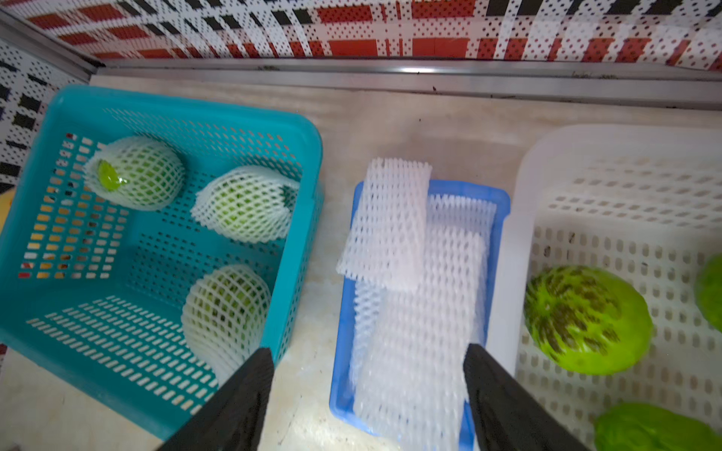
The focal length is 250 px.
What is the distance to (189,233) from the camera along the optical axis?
0.348 metres

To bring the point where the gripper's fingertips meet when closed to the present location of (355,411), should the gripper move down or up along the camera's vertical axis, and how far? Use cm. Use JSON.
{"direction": "down", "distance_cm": 7.2}

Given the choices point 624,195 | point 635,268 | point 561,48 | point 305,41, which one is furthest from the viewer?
point 305,41

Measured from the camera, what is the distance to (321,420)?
277 millimetres

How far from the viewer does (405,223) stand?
0.618 feet

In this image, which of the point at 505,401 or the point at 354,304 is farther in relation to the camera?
the point at 354,304

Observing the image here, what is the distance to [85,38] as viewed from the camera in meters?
0.419

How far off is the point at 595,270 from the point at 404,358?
152mm

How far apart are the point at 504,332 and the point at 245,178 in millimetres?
254

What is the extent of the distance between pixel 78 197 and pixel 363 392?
0.413 meters

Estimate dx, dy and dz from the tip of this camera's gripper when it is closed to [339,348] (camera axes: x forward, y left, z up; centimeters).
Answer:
(13.1, 2.3, -5.5)

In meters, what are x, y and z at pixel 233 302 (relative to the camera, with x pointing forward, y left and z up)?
(0.244, 0.126, -0.073)

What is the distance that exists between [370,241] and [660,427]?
0.738 feet

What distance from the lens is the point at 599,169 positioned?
0.184 meters

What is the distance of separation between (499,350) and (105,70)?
0.723 meters

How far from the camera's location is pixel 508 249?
0.164m

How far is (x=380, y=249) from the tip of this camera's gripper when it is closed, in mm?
102

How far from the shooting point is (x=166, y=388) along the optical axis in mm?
229

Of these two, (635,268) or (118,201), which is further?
(118,201)

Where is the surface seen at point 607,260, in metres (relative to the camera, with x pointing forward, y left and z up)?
(0.233, -0.225, -0.034)

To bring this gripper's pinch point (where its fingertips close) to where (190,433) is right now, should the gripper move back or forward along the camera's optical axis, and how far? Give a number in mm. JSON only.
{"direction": "back", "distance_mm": 34}

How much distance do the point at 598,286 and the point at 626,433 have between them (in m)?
0.098

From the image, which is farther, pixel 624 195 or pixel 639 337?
pixel 624 195

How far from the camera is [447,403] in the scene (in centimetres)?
15.9

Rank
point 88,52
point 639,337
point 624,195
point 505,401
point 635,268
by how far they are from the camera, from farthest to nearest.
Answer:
point 88,52 → point 635,268 → point 624,195 → point 639,337 → point 505,401

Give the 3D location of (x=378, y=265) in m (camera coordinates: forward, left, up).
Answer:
(0.190, -0.011, -0.031)

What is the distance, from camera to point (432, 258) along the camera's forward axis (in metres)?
0.190
